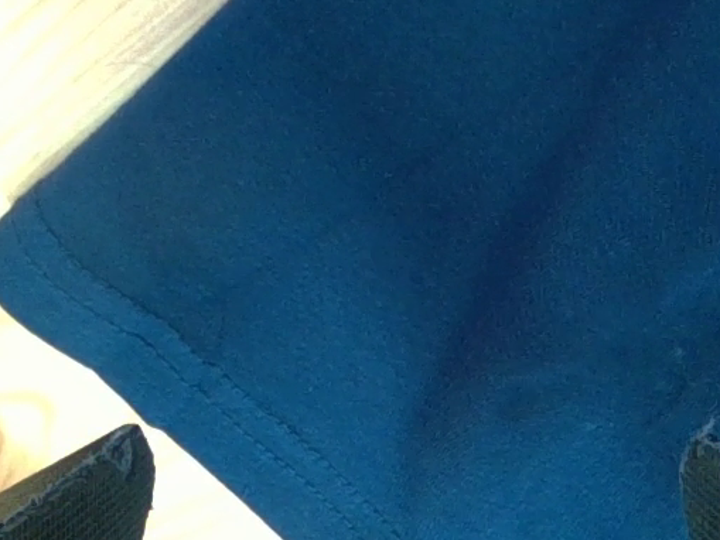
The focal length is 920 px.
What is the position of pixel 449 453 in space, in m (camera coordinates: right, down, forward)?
(0.018, 0.037, 0.182)

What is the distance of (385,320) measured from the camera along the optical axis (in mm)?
170

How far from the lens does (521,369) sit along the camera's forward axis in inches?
6.59

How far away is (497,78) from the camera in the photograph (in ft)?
0.466

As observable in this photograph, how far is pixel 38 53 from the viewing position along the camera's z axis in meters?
0.162

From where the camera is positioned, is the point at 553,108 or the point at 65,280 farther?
the point at 65,280

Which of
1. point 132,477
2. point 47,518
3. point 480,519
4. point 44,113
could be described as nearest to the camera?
point 47,518

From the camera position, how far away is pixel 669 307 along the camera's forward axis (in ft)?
0.503

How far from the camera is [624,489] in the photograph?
17.5 centimetres

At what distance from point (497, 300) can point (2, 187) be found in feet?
0.314

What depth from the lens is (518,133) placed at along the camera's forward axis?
14.6 cm

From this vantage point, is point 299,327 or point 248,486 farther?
point 248,486

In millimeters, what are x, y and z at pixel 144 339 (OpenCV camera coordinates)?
(-42, 14, 183)

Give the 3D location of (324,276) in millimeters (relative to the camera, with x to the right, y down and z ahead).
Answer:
(-6, 1, 168)

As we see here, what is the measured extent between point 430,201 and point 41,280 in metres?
0.078

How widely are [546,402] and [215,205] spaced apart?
0.231 feet

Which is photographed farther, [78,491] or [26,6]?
[26,6]

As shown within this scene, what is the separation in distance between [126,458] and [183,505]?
8.1cm

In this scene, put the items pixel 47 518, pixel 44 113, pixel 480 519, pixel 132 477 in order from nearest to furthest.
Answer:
pixel 47 518 < pixel 132 477 < pixel 44 113 < pixel 480 519

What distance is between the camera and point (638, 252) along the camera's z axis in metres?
0.150

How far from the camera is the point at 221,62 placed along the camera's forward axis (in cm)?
15.2

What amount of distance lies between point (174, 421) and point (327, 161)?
0.070m

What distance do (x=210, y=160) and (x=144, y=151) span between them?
12mm
